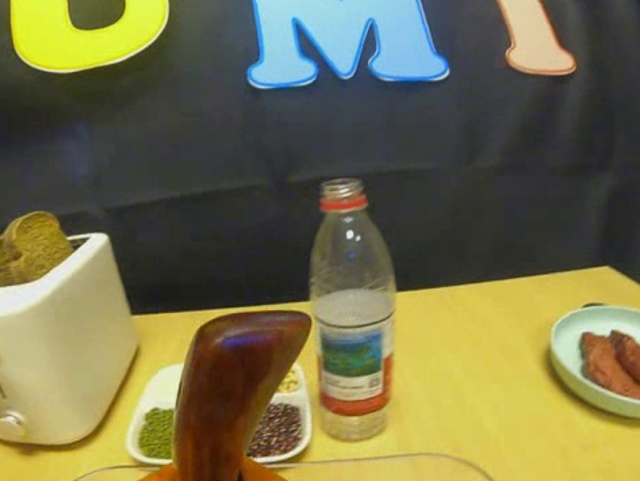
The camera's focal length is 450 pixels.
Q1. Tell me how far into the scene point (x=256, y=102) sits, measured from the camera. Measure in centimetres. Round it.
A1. 64 centimetres.

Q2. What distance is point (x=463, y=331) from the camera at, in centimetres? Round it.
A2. 51 centimetres.

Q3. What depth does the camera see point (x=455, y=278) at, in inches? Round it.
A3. 29 inches.

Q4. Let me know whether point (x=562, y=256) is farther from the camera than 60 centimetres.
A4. Yes.

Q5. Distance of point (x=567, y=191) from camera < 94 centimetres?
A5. Yes.

